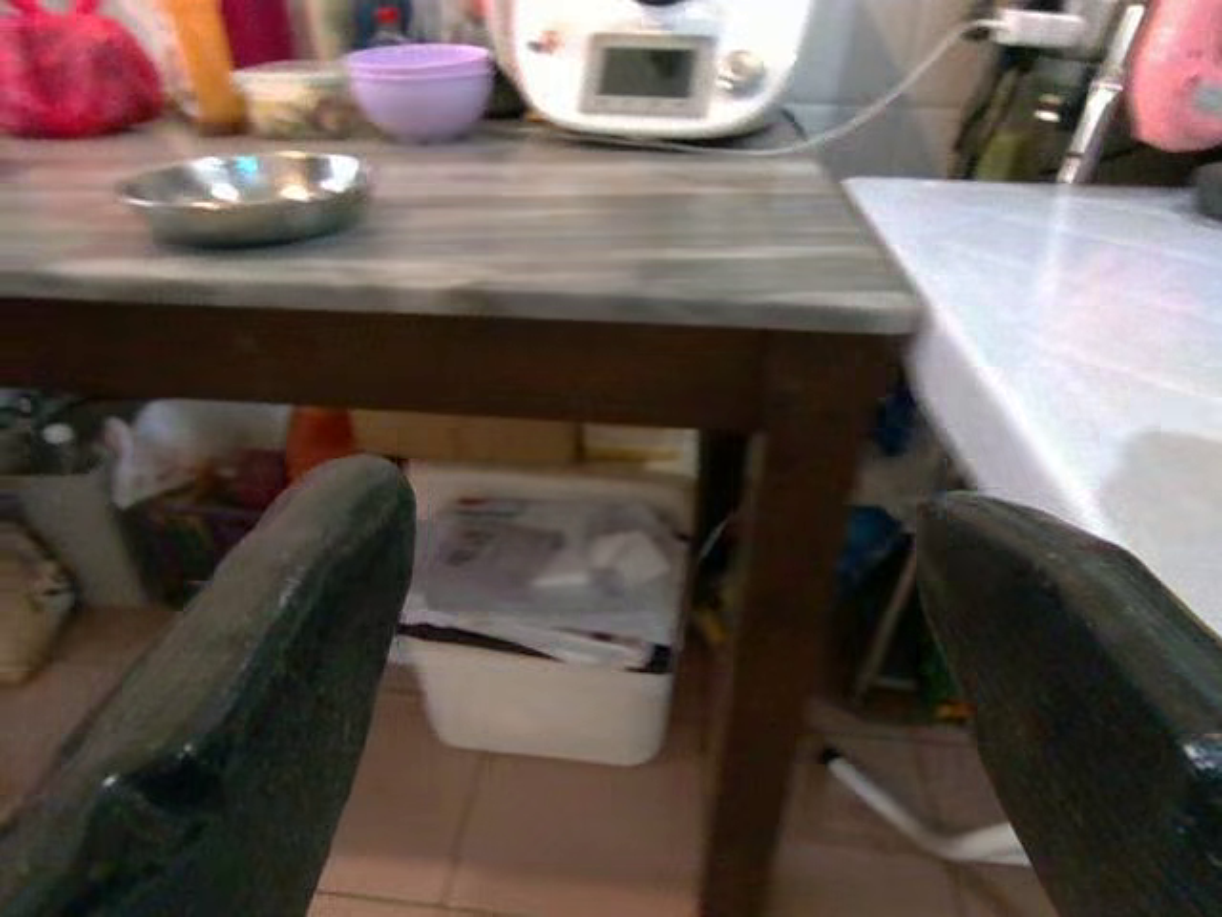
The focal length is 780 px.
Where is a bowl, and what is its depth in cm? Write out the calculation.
Pixel: (440, 119)
Edge pixels: (362, 108), (486, 105)
Size in pixels = sqrt((486 - 362)**2 + (108 - 105)**2) = 124 px
True size ~ 12.0 cm
Depth = focal length * true size / size in pixels = 780 * 12.0 / 124 = 75.5 cm
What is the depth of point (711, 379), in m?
0.440
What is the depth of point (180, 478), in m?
1.125
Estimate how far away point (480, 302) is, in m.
0.411
